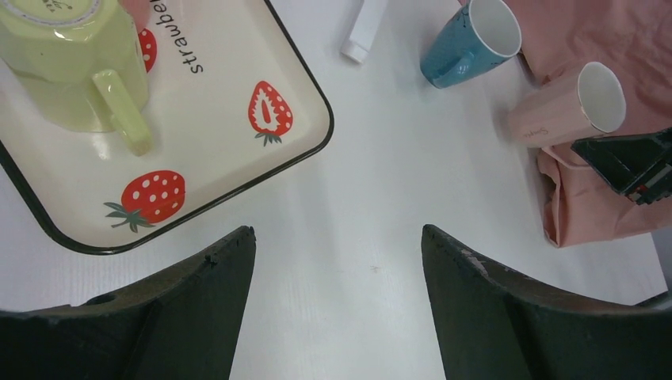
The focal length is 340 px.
Prompt: Which of the two, the point at column 271, row 273 or the point at column 461, row 115, is further from the camera?
Response: point at column 461, row 115

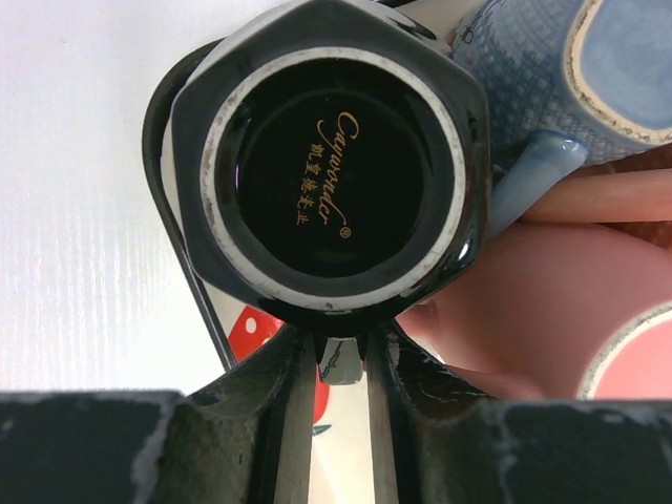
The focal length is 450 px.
Prompt: Which of the two, the point at column 499, row 274 or the point at column 138, row 403, is further from the camera?
Response: point at column 499, row 274

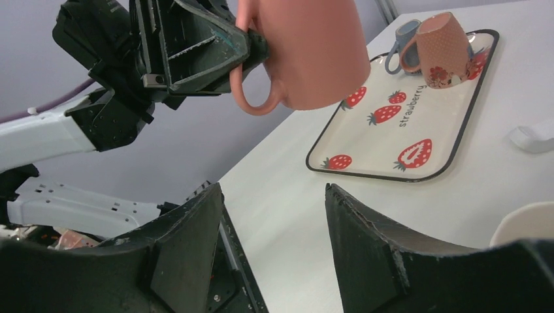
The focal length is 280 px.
Prompt: Which of the two, the point at column 493, row 78 or the point at column 536, row 165, is further from the camera?
Response: point at column 493, row 78

